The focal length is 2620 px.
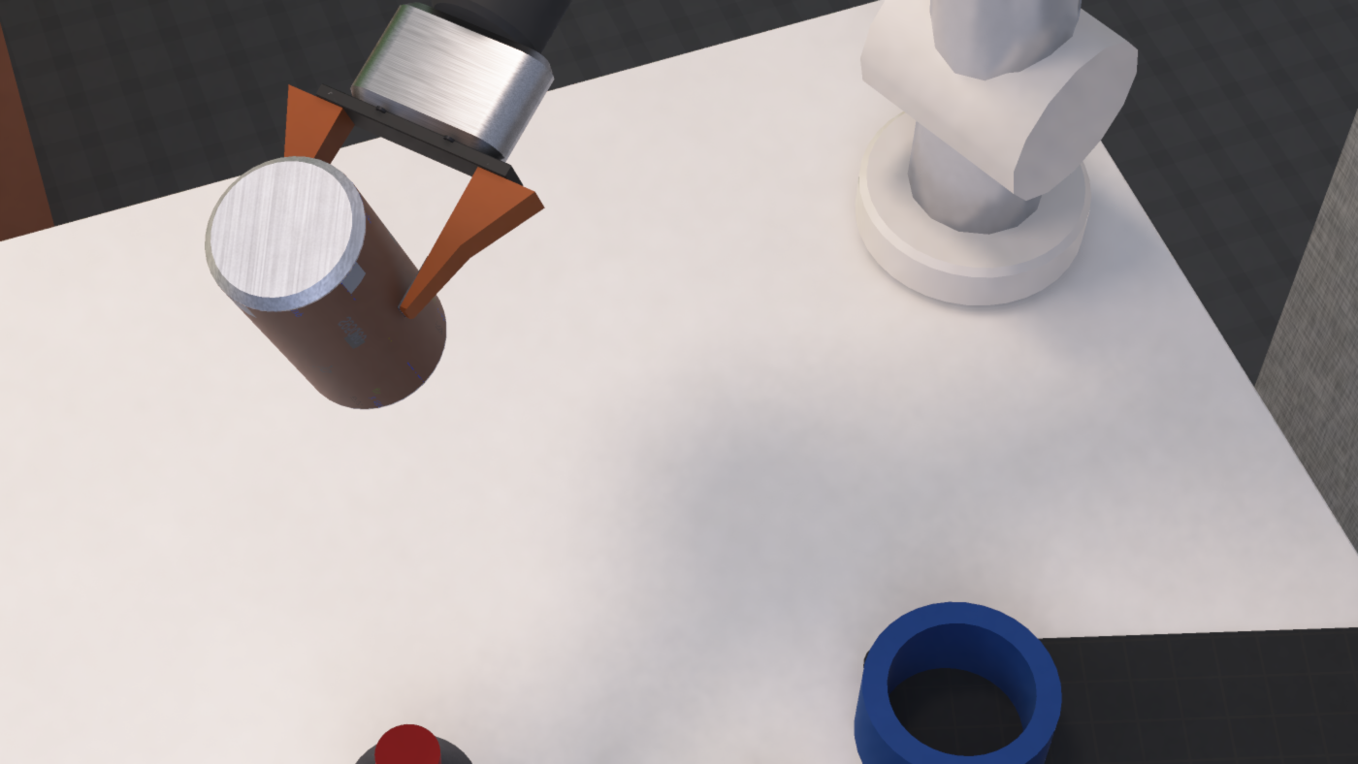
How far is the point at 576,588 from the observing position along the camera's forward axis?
1.414 m

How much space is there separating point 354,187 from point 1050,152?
52.6 cm

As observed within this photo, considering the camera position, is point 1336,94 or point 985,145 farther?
point 1336,94

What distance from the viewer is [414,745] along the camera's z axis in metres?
1.202

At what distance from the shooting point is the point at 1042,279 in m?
1.523

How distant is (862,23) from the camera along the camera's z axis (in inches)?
65.12

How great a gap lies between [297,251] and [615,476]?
1.518 feet

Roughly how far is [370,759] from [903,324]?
453 millimetres

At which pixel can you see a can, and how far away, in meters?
[324, 281], 1.013 meters

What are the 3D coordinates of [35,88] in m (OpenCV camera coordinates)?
(-0.659, -0.300, 2.686)

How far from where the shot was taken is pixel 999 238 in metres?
1.515

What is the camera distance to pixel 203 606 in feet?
4.594

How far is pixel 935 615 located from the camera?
1354 mm

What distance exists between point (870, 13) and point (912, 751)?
546 millimetres

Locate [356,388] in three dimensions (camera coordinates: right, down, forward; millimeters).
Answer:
(-135, 3, 1096)

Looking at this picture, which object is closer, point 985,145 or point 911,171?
point 985,145

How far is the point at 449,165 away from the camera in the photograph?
109.6 cm

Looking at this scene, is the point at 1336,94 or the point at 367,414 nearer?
the point at 367,414
